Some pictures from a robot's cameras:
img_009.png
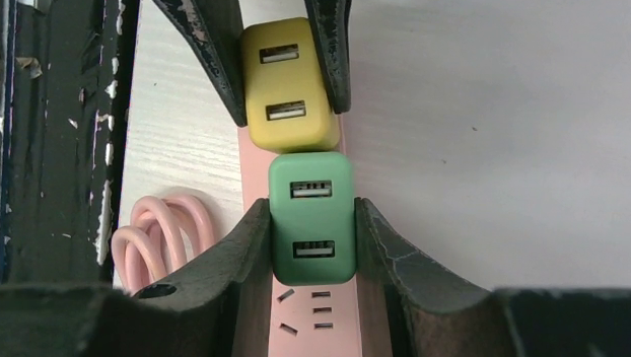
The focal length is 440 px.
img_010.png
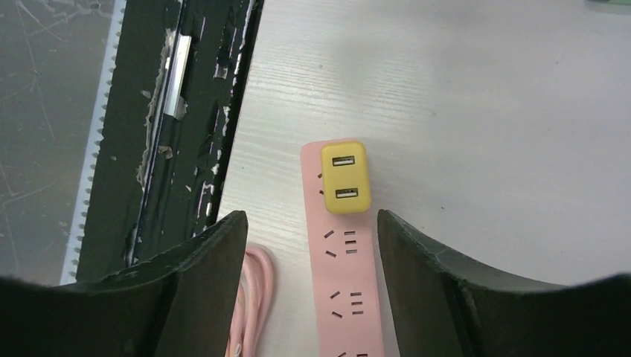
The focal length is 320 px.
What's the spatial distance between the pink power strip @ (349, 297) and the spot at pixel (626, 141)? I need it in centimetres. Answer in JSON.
{"answer_cm": 21.8}
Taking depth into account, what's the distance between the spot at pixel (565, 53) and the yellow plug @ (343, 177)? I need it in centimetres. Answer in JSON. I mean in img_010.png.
{"answer_cm": 19.1}
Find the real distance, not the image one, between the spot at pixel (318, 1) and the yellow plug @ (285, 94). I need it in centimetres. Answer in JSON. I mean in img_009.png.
{"answer_cm": 3.4}
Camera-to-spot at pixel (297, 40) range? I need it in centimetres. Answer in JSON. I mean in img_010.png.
{"answer_cm": 25.8}
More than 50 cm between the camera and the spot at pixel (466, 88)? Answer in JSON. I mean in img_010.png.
{"answer": false}
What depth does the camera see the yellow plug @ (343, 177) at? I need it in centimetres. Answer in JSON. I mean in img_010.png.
{"answer_cm": 17.7}
